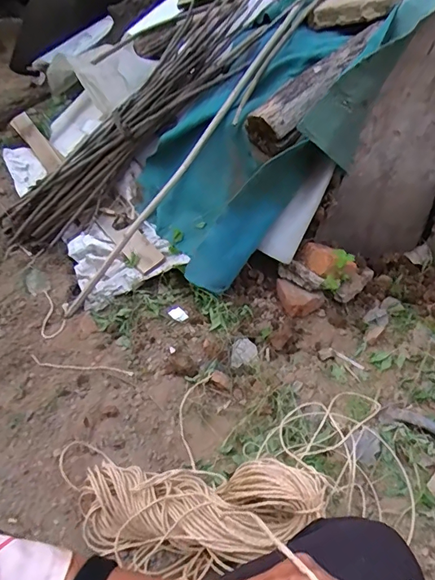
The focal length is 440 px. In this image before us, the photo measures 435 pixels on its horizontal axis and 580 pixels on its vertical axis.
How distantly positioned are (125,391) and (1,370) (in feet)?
1.108

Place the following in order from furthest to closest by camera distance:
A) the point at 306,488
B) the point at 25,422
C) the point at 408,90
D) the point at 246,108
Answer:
the point at 246,108, the point at 408,90, the point at 25,422, the point at 306,488

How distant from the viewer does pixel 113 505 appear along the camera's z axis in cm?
81.5

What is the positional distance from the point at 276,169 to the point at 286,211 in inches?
5.38

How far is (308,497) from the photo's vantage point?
2.123 ft

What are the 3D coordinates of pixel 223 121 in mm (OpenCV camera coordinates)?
(18, -501, 1313)

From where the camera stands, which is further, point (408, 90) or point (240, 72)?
point (240, 72)

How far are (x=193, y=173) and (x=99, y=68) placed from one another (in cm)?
66.7

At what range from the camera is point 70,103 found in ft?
7.204

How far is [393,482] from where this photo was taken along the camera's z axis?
889 millimetres

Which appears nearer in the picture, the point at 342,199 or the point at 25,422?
the point at 25,422

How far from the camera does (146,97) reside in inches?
55.49

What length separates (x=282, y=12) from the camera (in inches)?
54.69

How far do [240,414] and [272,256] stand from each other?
0.463m

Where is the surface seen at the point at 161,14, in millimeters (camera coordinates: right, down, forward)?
(-222, -1097, 1785)

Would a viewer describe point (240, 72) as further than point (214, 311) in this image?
Yes

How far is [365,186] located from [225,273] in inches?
18.66

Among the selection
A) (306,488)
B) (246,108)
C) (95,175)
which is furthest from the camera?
(95,175)

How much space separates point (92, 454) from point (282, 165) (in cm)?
81.3

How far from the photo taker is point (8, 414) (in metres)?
1.044

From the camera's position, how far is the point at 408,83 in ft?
3.686

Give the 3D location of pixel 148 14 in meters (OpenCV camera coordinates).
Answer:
(-0.276, -1.112, 1.806)

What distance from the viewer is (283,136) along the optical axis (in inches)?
45.70
